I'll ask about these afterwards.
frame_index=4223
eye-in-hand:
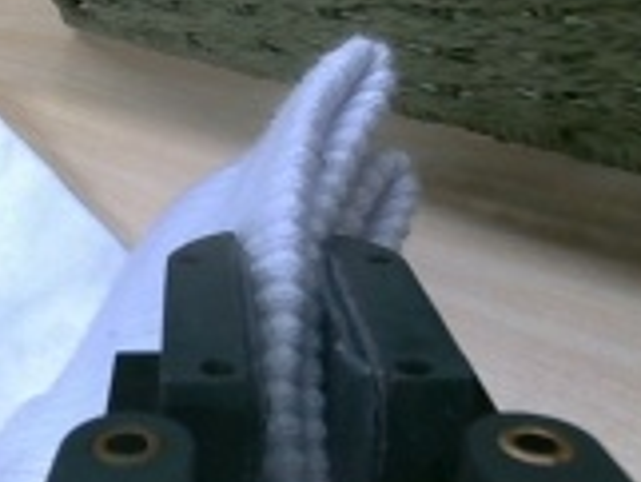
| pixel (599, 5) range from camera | 15.3 cm |
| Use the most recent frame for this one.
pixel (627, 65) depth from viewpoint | 16.1 cm |
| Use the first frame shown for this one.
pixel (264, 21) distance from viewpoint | 21.2 cm |
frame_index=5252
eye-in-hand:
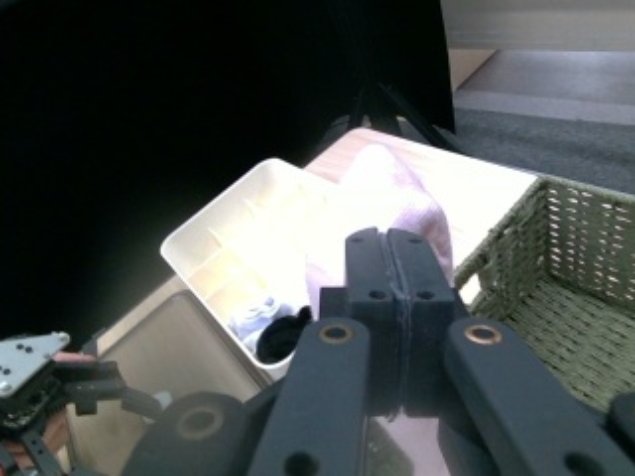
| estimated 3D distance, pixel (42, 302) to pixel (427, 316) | 143.3 cm |
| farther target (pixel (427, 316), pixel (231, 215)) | pixel (231, 215) |
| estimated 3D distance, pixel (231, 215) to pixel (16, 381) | 31.5 cm |
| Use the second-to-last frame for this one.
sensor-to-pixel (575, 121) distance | 18.0 cm |
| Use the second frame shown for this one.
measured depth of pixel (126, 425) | 47.9 cm |
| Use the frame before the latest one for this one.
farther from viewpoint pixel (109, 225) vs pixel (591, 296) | pixel (109, 225) |
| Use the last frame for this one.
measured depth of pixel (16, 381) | 34.1 cm |
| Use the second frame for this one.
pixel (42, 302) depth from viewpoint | 126.0 cm |
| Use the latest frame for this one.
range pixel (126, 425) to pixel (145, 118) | 98.9 cm |
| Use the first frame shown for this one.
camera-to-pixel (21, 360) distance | 20.5 cm |
